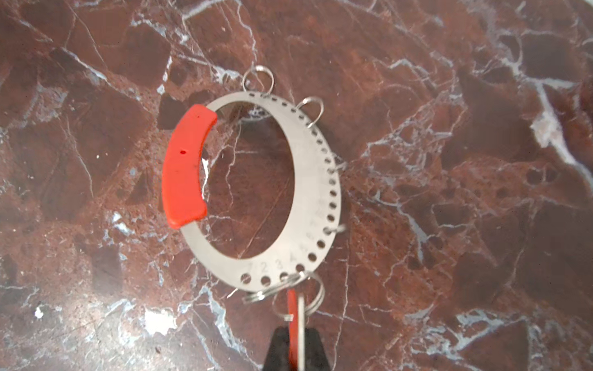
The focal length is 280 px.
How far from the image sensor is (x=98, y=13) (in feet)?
0.673

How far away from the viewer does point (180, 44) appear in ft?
0.665

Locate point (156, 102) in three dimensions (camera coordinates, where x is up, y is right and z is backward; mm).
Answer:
(56, -101, -197)

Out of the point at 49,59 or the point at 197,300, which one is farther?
the point at 49,59

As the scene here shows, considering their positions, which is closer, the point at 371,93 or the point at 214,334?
the point at 214,334

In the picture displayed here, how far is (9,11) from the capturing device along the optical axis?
0.204 m

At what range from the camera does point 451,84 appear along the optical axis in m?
0.202

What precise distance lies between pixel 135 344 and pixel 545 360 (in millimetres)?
260

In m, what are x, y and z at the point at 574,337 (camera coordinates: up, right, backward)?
(-0.091, 0.178, -0.181)

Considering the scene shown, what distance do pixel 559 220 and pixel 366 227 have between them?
0.132 metres

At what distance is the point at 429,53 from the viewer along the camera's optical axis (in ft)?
0.673

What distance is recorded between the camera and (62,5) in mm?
205

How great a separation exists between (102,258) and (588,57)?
1.214 ft

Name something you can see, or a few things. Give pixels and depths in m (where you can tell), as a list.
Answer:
- key tag (292, 304): 0.093 m
- keyring (324, 172)

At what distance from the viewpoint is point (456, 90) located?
0.661 feet

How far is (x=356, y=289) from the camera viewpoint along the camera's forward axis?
18.2 cm

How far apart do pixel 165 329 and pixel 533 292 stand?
0.240 metres

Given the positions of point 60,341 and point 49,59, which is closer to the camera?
point 60,341
